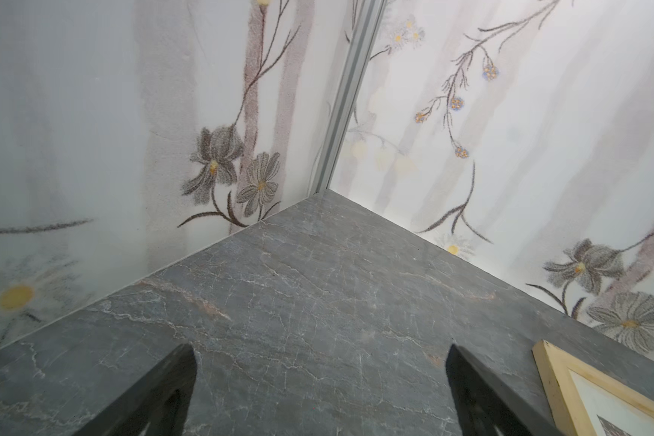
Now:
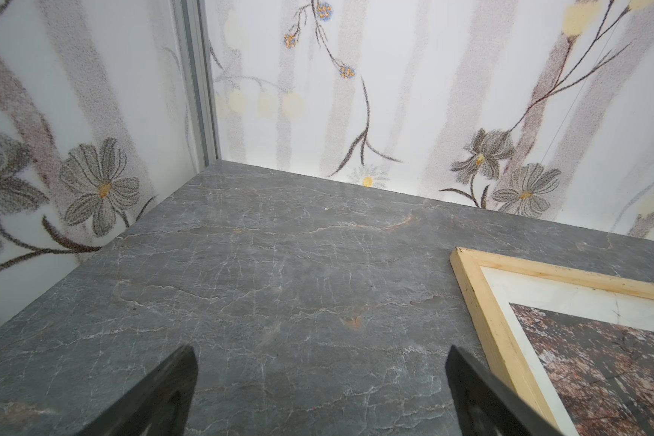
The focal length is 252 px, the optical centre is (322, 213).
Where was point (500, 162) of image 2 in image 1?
[604, 279]
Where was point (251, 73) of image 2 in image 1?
[379, 132]
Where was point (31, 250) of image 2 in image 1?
[216, 210]
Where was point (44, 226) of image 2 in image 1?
[227, 197]
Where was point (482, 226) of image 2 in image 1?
[571, 335]
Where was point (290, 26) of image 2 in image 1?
[423, 107]
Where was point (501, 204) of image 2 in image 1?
[597, 323]
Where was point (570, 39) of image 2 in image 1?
out of view
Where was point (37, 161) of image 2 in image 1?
[243, 156]
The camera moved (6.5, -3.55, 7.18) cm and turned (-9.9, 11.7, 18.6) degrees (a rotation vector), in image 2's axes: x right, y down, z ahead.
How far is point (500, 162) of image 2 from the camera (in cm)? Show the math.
Match in image 1: (604, 279)
Lens distortion: small
Corrected for the turn = (604, 279) rotated by (9.9, -11.7, -18.6) degrees = (508, 158)
Disparity in x = 508 - 500 = 8 px, too small to triangulate
Depth ~ 44.2 cm
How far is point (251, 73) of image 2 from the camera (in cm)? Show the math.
Match in image 1: (379, 132)
Lens distortion: small, but non-square pixels can throw off triangulation
Depth ~ 42.7 cm
